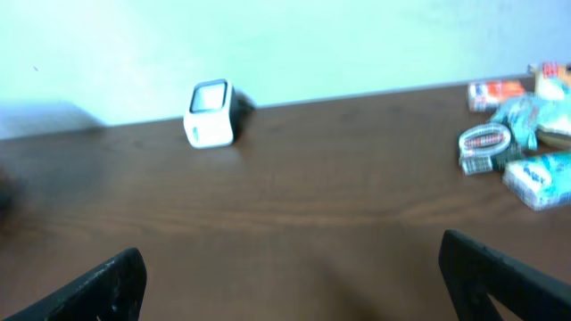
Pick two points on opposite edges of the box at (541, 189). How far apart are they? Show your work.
Physical size: about 6.0 cm
Endpoints: (535, 157), (545, 208)
Size in pixels = sqrt((545 - 535)^2 + (208 - 157)^2) = 52 px
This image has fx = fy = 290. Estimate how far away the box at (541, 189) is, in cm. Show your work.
Distance from the camera = focal length * physical size / size in pixels = 290 * 6.0 / 52 = 33.5 cm
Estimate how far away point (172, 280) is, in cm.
32.7
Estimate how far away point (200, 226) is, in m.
0.39
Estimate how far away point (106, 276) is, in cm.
7.6
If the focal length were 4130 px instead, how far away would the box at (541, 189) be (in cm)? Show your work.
Distance from the camera = focal length * physical size / size in pixels = 4130 * 6.0 / 52 = 476.5 cm
